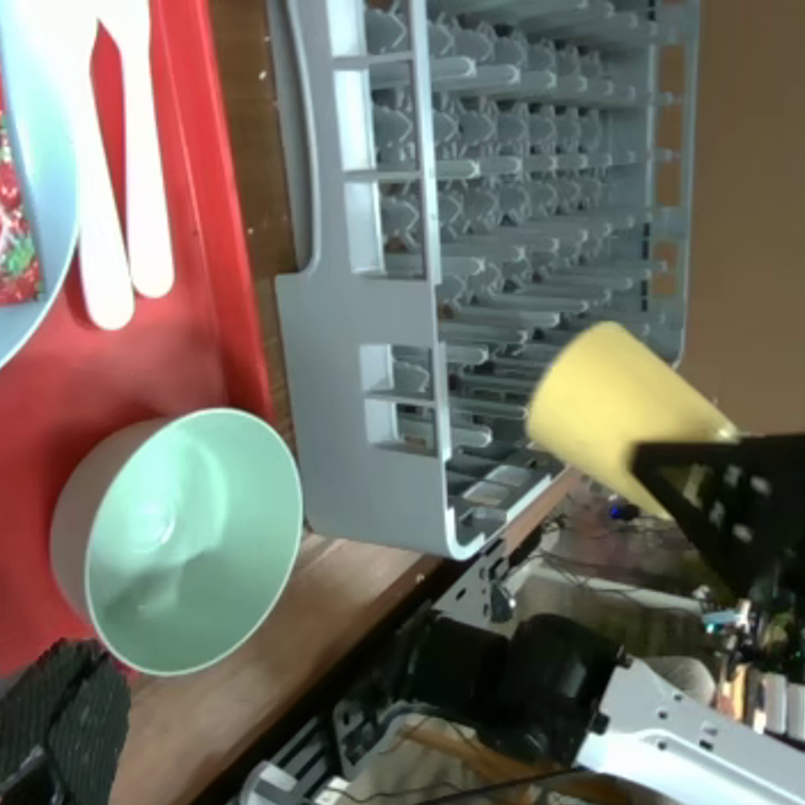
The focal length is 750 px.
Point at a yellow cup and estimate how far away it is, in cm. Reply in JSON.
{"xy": [613, 400], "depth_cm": 35.0}
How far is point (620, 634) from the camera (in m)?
2.392
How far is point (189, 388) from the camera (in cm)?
36.5
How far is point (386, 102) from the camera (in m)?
0.362
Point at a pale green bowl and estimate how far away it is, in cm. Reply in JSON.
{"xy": [175, 524], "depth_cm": 36.8}
